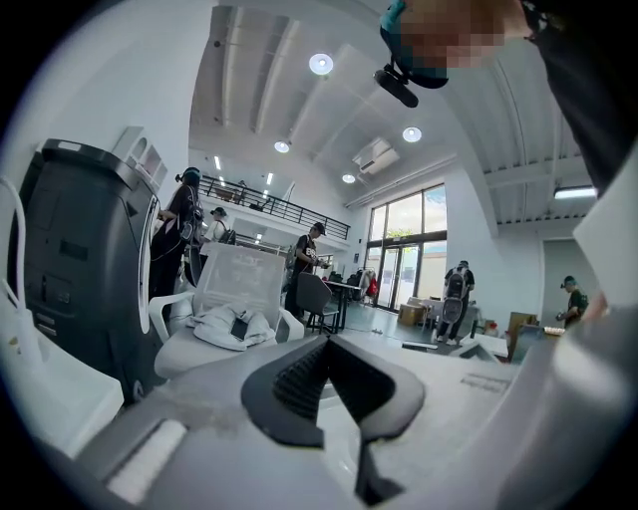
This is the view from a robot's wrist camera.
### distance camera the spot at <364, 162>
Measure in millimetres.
4308

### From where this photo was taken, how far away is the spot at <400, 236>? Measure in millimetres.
4904

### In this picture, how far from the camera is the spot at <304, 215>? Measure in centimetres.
629.6

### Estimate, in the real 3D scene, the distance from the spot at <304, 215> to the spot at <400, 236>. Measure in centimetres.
392.1

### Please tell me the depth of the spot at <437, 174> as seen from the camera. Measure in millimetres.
3629

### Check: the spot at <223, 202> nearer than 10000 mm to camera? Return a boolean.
True

